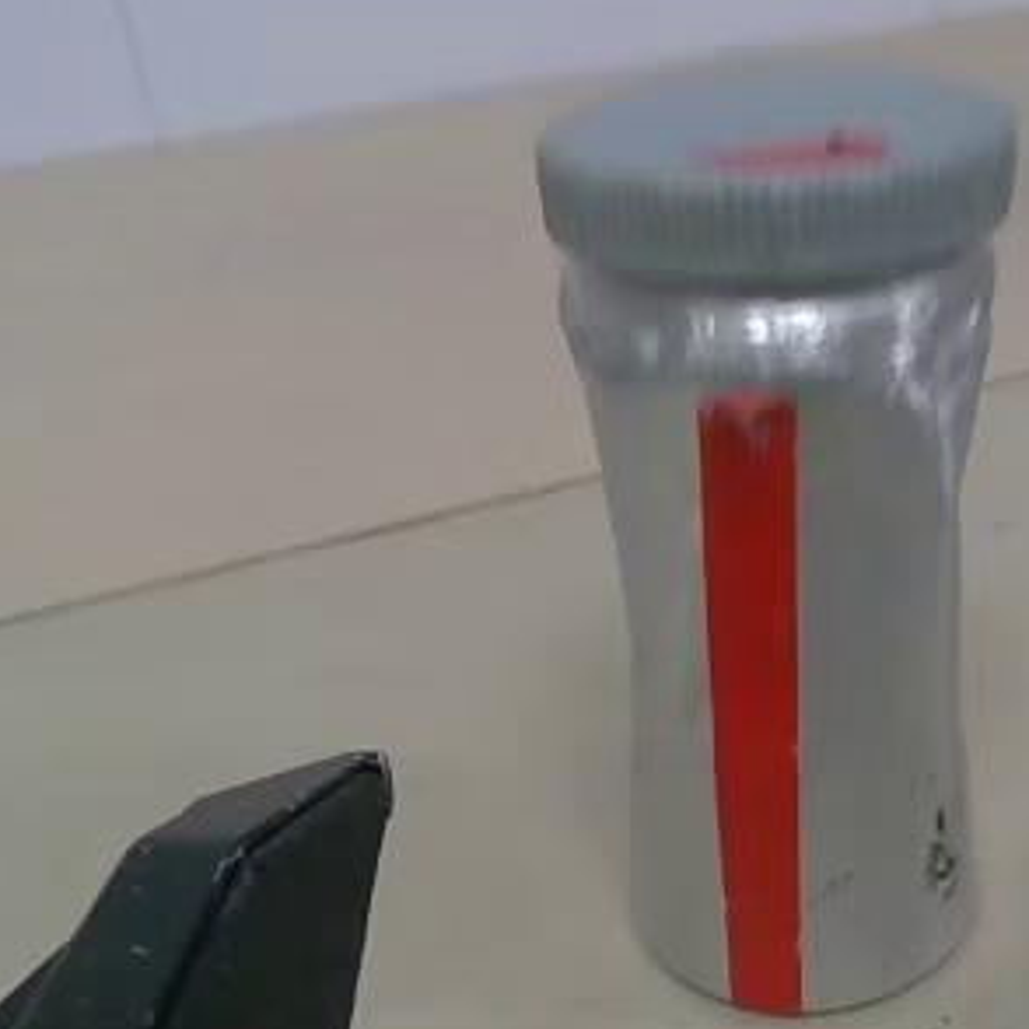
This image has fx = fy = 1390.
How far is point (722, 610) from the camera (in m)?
0.156
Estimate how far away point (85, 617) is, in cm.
28.3
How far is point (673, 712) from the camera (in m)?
0.169
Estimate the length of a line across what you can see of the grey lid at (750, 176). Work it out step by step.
Real size: about 4.9 cm
Endpoints: (540, 176), (1013, 176)
Size in the image = 1013 - 540 = 473 px
